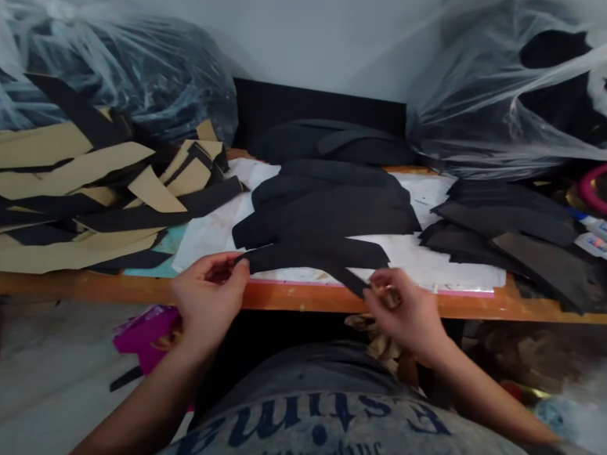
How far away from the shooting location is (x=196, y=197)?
1.382 ft

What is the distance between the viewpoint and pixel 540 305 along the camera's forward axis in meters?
0.32

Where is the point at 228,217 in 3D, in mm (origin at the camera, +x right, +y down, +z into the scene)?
(-112, -19, 423)

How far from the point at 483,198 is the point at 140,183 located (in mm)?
521

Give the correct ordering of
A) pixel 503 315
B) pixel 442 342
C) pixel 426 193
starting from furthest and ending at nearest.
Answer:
1. pixel 426 193
2. pixel 503 315
3. pixel 442 342

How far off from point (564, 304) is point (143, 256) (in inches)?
25.77

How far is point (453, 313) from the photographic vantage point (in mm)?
316

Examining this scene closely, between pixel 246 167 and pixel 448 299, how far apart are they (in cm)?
44.0

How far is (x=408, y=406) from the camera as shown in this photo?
17.9cm

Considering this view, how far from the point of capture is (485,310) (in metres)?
0.32

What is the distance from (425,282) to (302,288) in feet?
0.62

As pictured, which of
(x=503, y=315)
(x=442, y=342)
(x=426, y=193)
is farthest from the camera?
(x=426, y=193)

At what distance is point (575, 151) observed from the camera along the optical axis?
25.7 centimetres

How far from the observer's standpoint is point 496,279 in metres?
0.34

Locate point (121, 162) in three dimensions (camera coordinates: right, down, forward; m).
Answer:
(-0.262, -0.126, 0.441)

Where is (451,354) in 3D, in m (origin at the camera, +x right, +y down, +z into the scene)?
(0.156, 0.180, 0.225)

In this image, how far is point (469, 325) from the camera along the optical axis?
1030 mm

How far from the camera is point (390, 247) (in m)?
0.38

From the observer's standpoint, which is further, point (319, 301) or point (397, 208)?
point (397, 208)

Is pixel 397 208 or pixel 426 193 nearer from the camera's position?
pixel 397 208

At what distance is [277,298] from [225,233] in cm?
15.3

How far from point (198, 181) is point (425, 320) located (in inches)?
15.92
